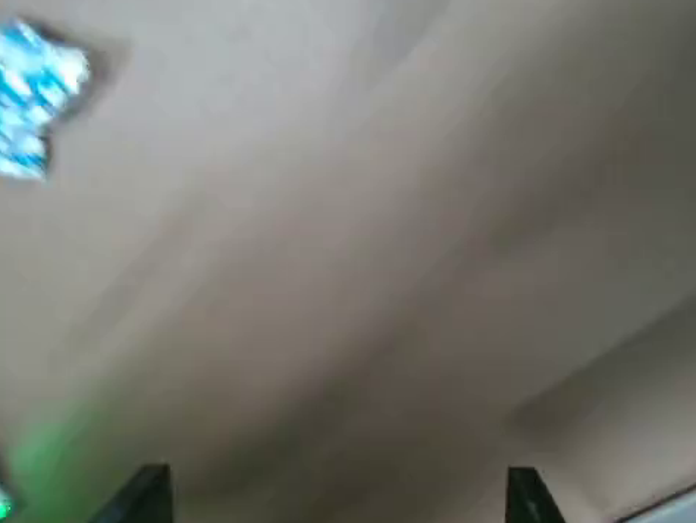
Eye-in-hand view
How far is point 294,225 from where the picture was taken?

About 40.4 cm.

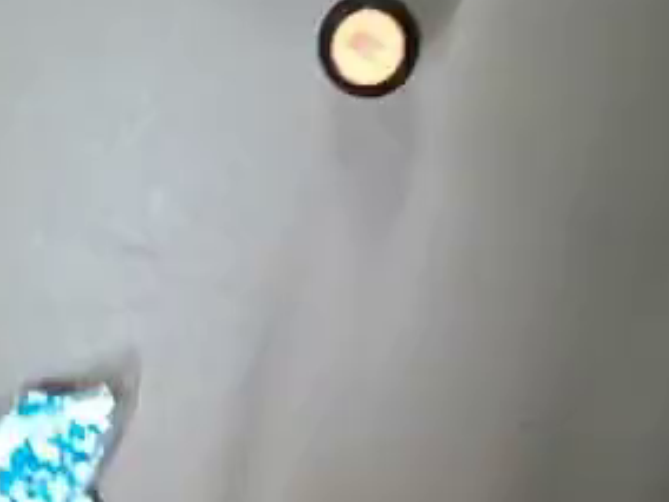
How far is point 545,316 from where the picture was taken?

About 50.6 cm.

